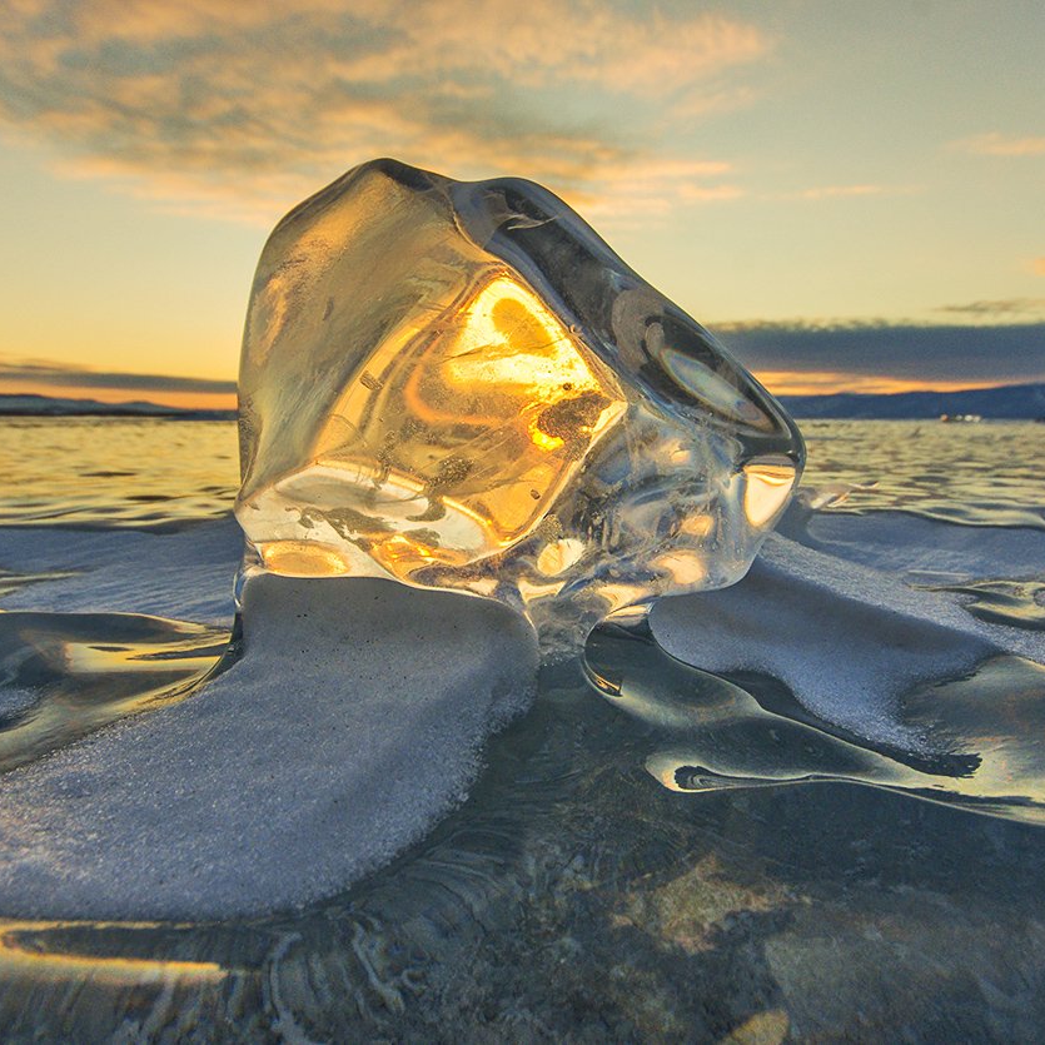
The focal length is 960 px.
Measured along its longest side, the transparent ice chunk is about 300 mm.
The transparent ice chunk sits 499 mm from the camera.
